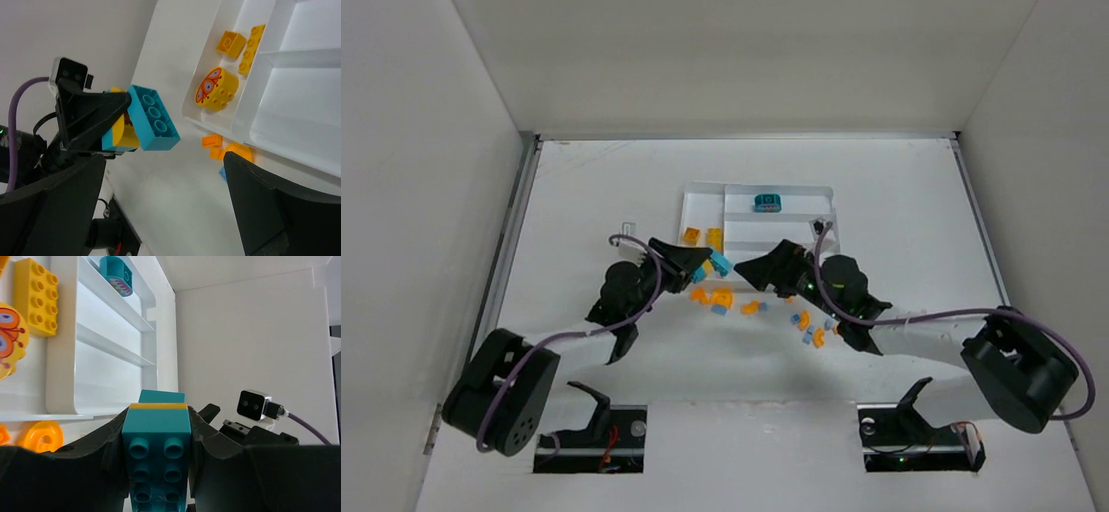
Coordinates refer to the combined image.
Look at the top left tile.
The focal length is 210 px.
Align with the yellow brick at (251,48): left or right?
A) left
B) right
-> B)
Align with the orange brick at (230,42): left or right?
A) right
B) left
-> A)
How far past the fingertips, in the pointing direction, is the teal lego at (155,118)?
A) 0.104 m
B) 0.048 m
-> B)
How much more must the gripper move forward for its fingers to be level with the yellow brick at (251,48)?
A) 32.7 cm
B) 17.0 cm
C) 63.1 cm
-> B)
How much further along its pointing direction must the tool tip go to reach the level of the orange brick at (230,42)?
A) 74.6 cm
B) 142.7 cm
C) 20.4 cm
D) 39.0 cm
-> C)
